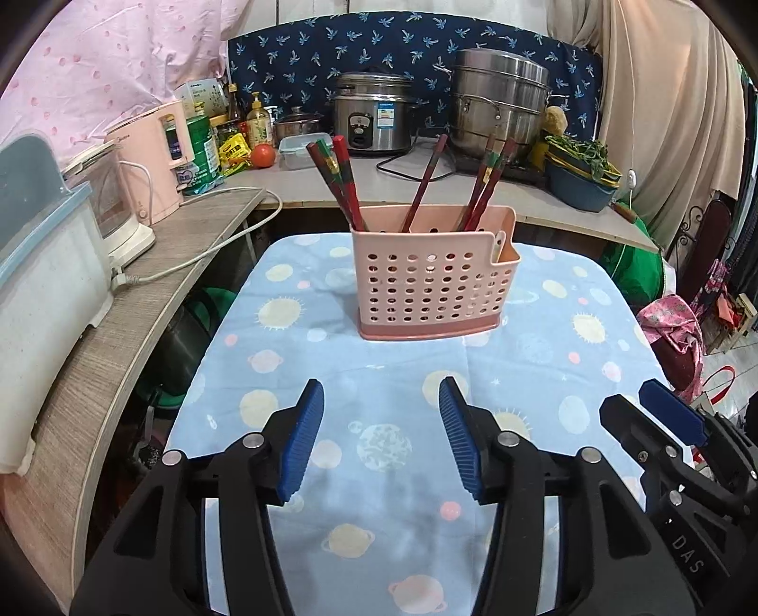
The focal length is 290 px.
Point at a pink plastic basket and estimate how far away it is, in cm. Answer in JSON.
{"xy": [427, 283], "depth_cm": 29.8}
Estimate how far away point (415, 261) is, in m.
0.28
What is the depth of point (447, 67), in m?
0.76
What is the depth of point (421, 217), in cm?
31.2
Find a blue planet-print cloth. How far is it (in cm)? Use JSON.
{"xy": [383, 531], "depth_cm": 19.8}
